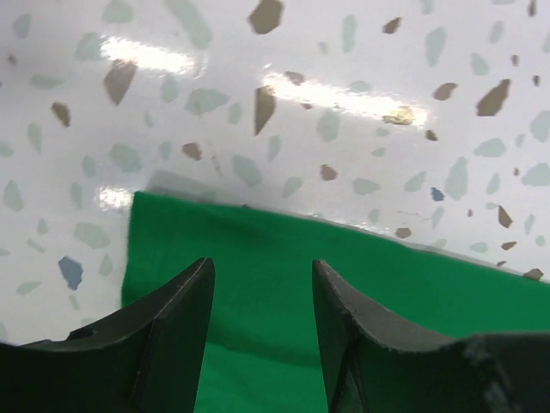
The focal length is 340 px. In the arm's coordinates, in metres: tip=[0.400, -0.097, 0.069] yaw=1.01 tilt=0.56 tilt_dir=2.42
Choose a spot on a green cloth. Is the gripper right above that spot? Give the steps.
Green cloth: at (260, 367)
Going straight down, the gripper lands at: (256, 224)
Gap right in the picture: about 0.001 m
Gap up in the picture: about -0.107 m
Picture right, in the arm's axes = (cos(yaw), sin(yaw)) = (cos(1.01), sin(1.01)) = (0.532, 0.847)
Picture up, in the arm's axes = (-sin(yaw), cos(yaw)) = (-0.847, 0.532)
Move = gap right * picture right + gap up * picture up = 0.001 * (0.532, 0.847) + (-0.107) * (-0.847, 0.532) = (0.091, -0.056) m
New position = tip + move = (0.400, -0.097) + (0.091, -0.056) = (0.491, -0.153) m
Distance to move = sqrt(0.091^2 + (-0.056)^2) = 0.107 m
Lined up (within 0.02 m)? 0.107 >= 0.02, so no
